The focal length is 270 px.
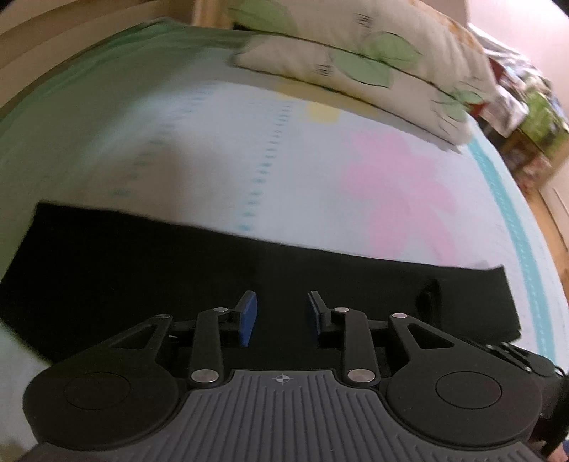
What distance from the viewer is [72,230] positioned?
8.03 inches

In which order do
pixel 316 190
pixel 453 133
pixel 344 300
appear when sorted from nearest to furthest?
1. pixel 344 300
2. pixel 316 190
3. pixel 453 133

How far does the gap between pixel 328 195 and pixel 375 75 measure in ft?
1.171

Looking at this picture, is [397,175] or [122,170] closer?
[122,170]

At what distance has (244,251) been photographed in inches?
9.65

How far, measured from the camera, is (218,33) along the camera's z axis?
2.190 ft

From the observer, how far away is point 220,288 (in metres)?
0.219

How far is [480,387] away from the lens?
0.151 ft

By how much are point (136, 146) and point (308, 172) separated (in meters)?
0.243

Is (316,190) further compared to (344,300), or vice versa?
(316,190)

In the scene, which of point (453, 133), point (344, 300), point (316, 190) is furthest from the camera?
point (453, 133)

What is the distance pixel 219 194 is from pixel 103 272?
155 mm

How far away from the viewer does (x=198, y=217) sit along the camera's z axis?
270 millimetres

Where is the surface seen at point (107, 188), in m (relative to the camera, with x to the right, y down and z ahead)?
(-0.214, -0.058, 0.259)

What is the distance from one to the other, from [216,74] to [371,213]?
429mm

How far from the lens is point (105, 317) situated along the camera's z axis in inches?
6.92

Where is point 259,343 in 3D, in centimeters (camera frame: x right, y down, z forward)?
(-2.3, 8.7, 20.3)

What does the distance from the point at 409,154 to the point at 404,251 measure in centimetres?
24.6

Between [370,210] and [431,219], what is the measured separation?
0.113 m

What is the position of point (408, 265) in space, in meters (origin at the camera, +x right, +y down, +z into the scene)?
(0.146, 0.034, 0.293)

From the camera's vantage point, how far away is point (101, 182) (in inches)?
10.20

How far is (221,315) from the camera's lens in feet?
0.314

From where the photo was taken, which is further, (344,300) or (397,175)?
(397,175)
